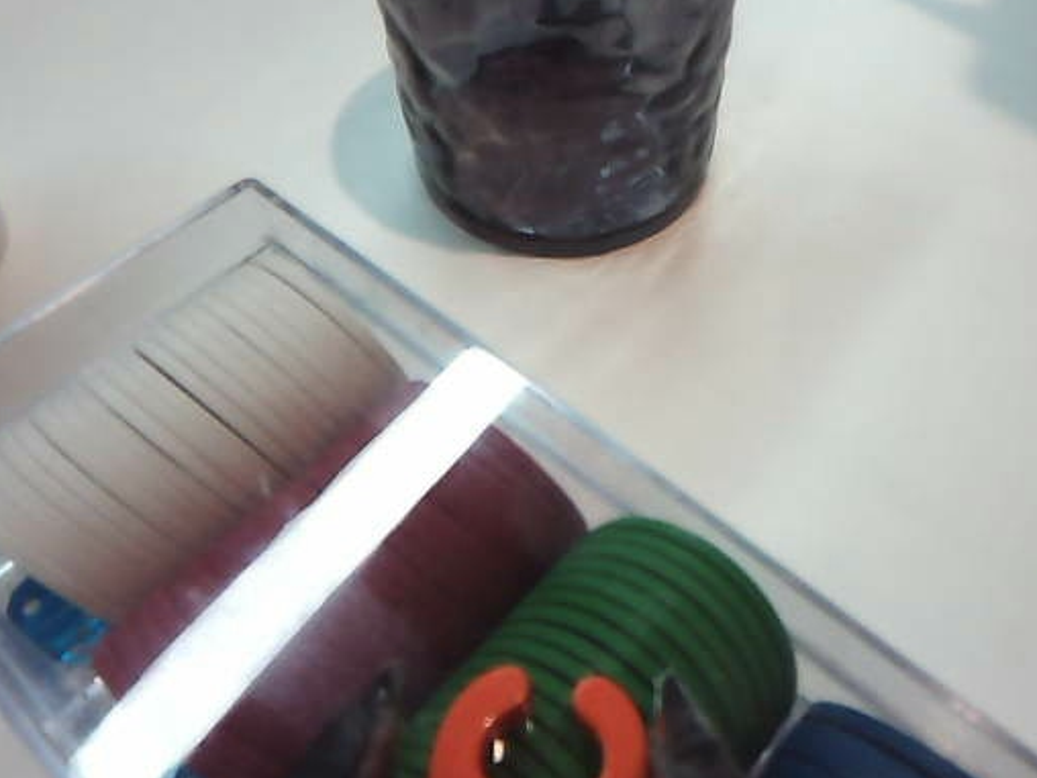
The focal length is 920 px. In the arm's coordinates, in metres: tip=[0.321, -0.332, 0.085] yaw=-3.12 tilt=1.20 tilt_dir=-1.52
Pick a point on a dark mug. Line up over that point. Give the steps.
Dark mug: at (552, 35)
Where the gripper would land: (539, 750)
Offset right in the image ≈ -0.005 m
Offset up in the image ≈ 0.115 m
Image right, in the arm's axes = (cos(yaw), sin(yaw)) = (cos(-3.12), sin(-3.12)) = (-1.000, -0.022)
Image up, in the arm's axes = (-sin(yaw), cos(yaw)) = (0.022, -1.000)
Move = offset right × image right + offset up × image up = -0.005 × (-1.000, -0.022) + 0.115 × (0.022, -1.000) = (0.008, -0.115) m
Target = tip + move = (0.321, -0.332) + (0.008, -0.115) = (0.329, -0.447) m
Length of the move = √(0.008² + (-0.115)²) = 0.115 m
Lined up already (within 0.02 m)? 0.115 ≥ 0.02, so no
